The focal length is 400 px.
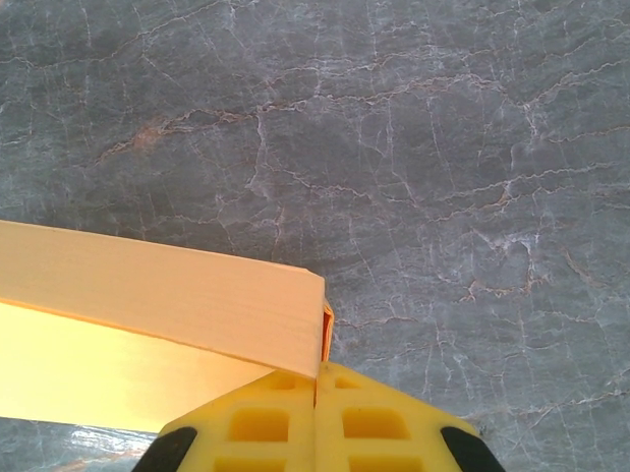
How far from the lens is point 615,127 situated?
215mm

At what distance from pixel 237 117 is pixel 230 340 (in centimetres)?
15.5

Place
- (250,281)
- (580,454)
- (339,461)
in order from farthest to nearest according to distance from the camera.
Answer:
1. (580,454)
2. (250,281)
3. (339,461)

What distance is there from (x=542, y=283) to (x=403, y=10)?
0.167 m

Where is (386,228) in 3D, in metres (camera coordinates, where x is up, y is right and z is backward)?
(0.004, 0.038, -0.213)

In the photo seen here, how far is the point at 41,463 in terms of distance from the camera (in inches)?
8.25

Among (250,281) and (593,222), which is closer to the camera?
(250,281)

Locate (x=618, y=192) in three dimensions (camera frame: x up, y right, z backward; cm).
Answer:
(2.4, 16.5, -21.4)

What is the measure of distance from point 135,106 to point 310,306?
0.571 ft

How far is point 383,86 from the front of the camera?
0.707ft

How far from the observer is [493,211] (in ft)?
0.700

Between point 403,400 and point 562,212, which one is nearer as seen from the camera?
point 403,400

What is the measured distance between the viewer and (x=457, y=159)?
0.703 feet

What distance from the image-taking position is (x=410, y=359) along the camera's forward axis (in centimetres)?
21.1

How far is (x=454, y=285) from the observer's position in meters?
0.212

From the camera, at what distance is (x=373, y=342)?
0.211 meters

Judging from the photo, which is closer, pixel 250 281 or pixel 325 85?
pixel 250 281

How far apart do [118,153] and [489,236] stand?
0.673ft

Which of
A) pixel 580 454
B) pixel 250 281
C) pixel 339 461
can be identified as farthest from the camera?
pixel 580 454

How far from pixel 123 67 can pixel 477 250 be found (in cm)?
21.7

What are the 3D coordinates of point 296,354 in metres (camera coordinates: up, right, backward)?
(-0.026, -0.004, -0.087)

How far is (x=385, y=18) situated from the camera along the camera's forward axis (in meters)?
0.216

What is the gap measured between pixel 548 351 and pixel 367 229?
117 mm
